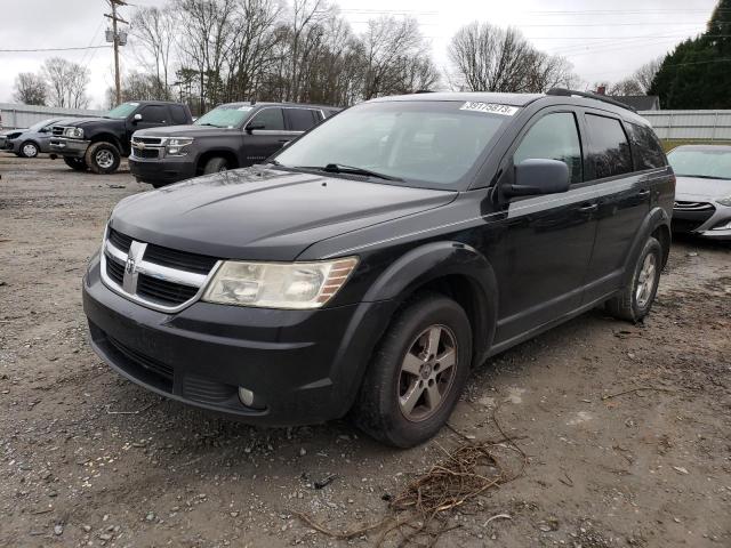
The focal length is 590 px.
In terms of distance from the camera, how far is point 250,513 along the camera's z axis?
2412 mm

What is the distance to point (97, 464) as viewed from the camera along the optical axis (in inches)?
105

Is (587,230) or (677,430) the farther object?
(587,230)

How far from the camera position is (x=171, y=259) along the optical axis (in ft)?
8.18

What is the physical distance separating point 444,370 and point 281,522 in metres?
1.08

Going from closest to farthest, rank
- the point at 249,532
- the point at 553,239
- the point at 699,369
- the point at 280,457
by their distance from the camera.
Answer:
the point at 249,532, the point at 280,457, the point at 553,239, the point at 699,369

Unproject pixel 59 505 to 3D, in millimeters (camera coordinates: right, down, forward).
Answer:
(-1246, 943, 2406)

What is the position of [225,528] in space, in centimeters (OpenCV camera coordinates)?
(-55, 100, 232)

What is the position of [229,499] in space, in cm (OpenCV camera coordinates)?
(-58, 95, 249)

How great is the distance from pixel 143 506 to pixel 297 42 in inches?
1764

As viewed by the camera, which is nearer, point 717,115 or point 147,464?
point 147,464

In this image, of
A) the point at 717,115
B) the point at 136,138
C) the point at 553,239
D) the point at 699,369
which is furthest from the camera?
the point at 717,115

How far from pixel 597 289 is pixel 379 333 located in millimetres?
2316

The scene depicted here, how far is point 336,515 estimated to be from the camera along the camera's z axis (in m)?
2.42

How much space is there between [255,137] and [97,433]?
8320mm

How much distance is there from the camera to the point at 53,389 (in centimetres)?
333

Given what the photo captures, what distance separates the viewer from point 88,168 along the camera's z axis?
1523 cm

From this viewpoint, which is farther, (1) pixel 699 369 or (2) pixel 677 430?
(1) pixel 699 369

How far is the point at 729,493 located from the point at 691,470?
191 mm

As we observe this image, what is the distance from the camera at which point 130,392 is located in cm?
332

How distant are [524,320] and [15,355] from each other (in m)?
3.18

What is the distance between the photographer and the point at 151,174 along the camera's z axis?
10195mm

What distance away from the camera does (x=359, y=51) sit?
1998 inches
